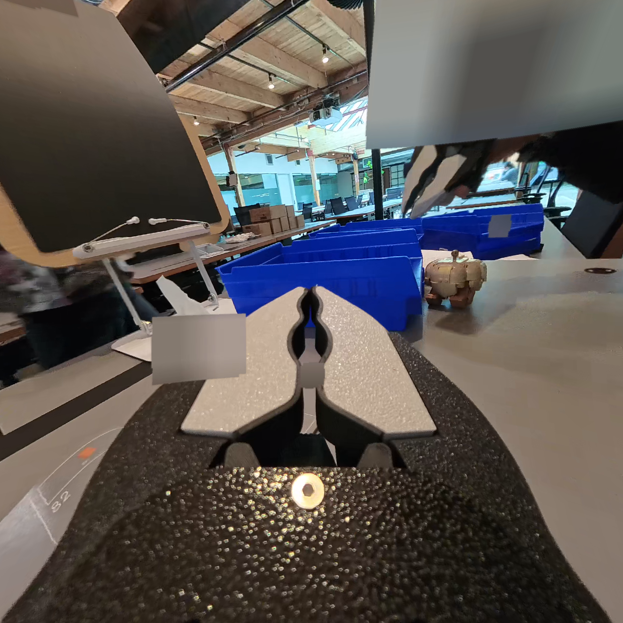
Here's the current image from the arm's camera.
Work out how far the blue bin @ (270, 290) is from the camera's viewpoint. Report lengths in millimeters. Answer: 385 mm
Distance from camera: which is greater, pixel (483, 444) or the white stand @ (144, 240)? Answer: The white stand @ (144, 240)
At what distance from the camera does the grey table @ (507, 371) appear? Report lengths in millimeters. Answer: 247 mm
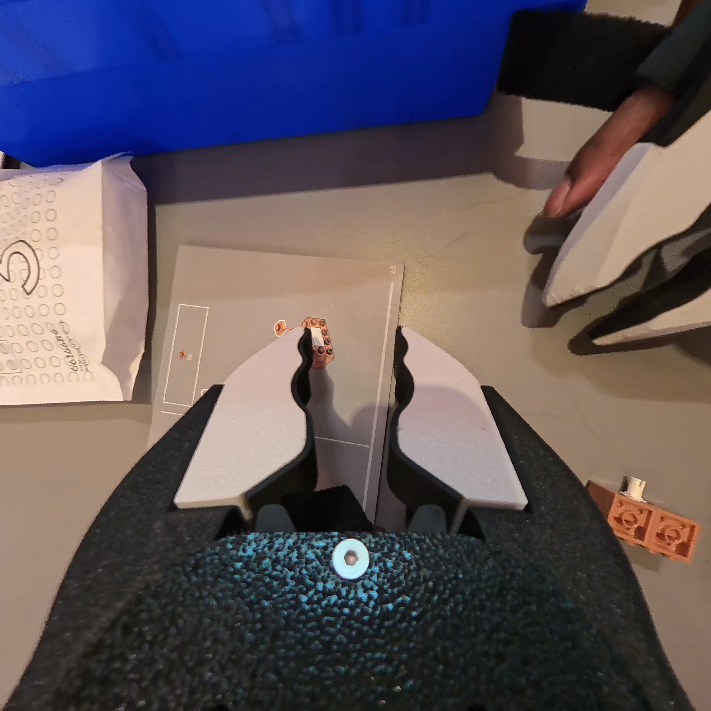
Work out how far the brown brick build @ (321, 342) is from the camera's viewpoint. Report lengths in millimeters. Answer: 156 mm
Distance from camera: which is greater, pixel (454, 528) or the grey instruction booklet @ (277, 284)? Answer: The grey instruction booklet @ (277, 284)
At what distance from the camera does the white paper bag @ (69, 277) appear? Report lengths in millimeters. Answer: 143 mm
